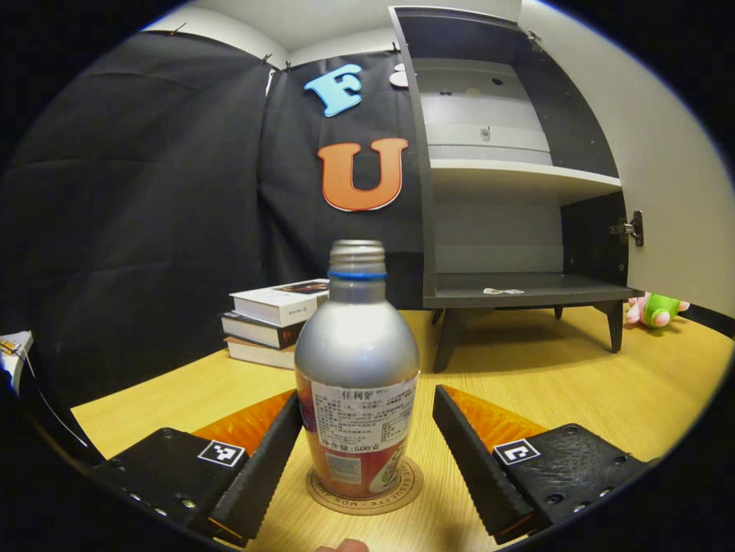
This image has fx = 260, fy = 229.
Question: Checking: how far is the point at <352, 210> from my camera right now?
Answer: 778mm.

Question: For this image, is the camera closer to the point at <577, 355> or not, when compared with the point at <205, 125>? Reply YES or NO.
Answer: YES

Question: Can you tell me whether the point at <398, 267> or the point at <527, 197> is closer to the camera?
Answer: It looks like the point at <527, 197> is nearer.

Question: What's the z-distance of the point at <274, 305> from the camera?
Answer: Roughly 381mm from the viewpoint.

Question: Distance from camera to the point at <405, 124>: does it exceed 520mm? Reply YES or NO.
Answer: YES

